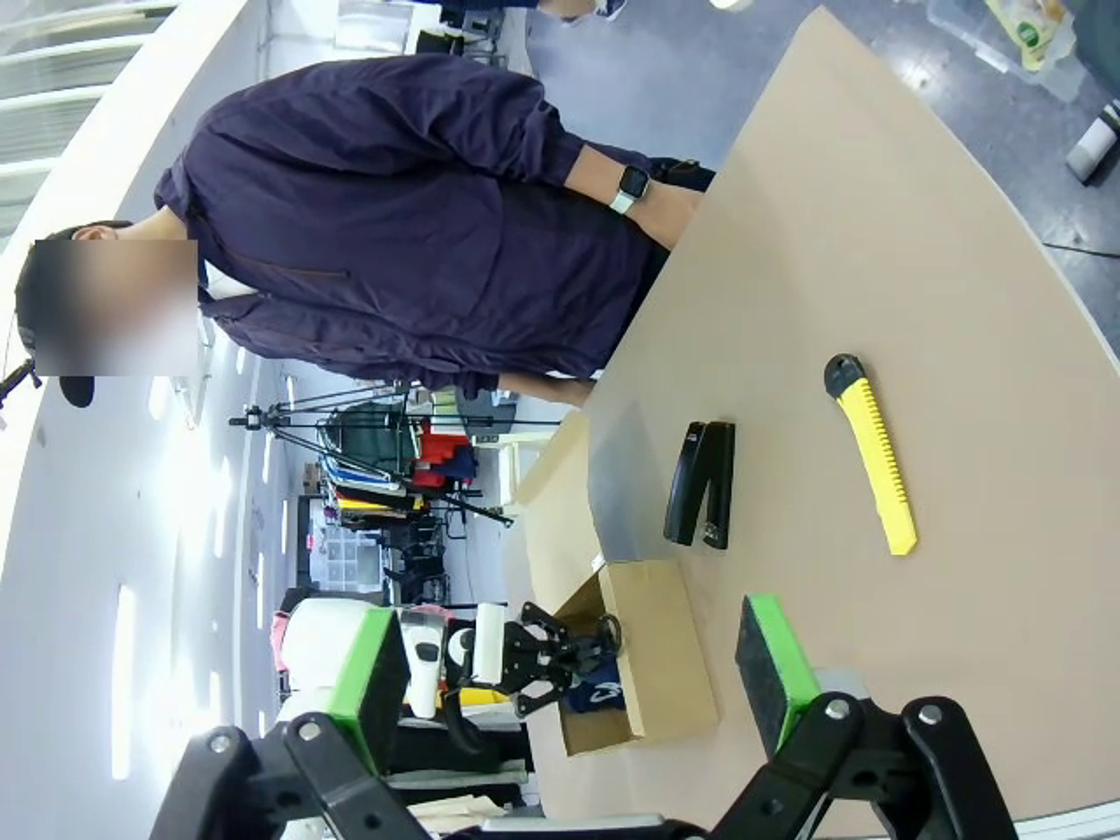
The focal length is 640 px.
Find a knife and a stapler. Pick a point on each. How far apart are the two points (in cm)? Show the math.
Knife: at (870, 452), depth ≈ 39.4 cm
Stapler: at (699, 483), depth ≈ 55.8 cm
Offset in the image plane ≈ 9.2 cm
Depth offset = 55.8 - 39.4 = 16.4 cm
Straight-line distance = √(offset in the image plane² + depth offset²) = √(9.2² + 16.4²) = 18.8 cm
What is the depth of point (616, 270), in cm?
79.4
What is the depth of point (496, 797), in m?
2.006
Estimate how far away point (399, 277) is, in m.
0.722
